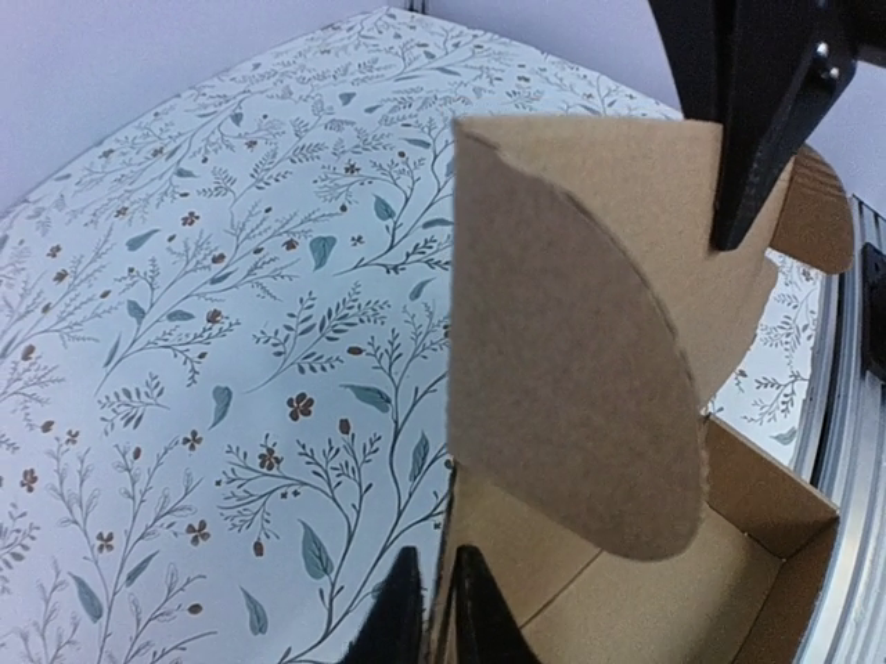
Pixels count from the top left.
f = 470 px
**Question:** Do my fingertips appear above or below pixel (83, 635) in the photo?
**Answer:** In the photo, the fingertips are above pixel (83, 635).

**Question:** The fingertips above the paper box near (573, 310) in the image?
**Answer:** No.

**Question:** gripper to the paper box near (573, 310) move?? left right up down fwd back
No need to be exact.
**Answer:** Head 2cm to the right, 7cm up and 1cm back.

